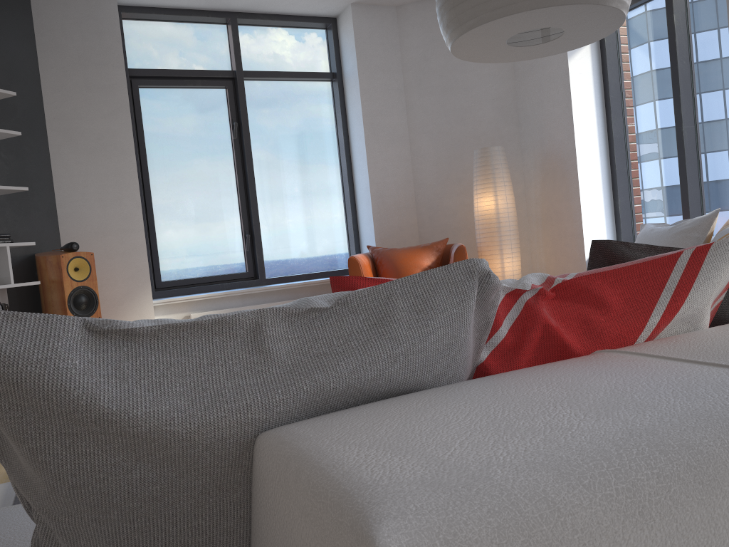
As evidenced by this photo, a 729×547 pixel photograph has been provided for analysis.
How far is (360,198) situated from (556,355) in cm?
516

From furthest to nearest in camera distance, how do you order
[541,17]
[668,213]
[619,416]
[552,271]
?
1. [552,271]
2. [668,213]
3. [541,17]
4. [619,416]

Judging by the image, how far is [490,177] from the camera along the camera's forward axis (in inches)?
200

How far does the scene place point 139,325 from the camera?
1.85ft

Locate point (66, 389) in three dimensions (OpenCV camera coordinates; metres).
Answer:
(-0.24, 0.09, 0.50)

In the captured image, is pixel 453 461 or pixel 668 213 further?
pixel 668 213

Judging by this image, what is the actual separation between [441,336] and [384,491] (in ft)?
0.91

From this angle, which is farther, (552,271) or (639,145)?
(552,271)

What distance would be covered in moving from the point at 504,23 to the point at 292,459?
66.8 inches

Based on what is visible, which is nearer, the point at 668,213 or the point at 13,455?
the point at 13,455

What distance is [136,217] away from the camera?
15.9ft

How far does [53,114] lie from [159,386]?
15.6 ft

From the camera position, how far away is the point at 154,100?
5.34 m

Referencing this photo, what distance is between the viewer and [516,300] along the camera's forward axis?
2.57ft

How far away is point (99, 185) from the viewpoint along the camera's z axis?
473 cm

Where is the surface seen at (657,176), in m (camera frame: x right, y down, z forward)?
(2.22, -0.73, 4.79)

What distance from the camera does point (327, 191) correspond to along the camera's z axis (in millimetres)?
5982

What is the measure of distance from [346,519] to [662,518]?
0.63 ft

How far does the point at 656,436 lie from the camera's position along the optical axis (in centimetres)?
42

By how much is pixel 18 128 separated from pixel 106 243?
0.97 meters

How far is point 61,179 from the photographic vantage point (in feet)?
15.2

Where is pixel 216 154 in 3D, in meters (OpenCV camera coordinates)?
(-1.31, -1.04, 5.56)

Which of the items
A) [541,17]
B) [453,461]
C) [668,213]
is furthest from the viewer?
[668,213]
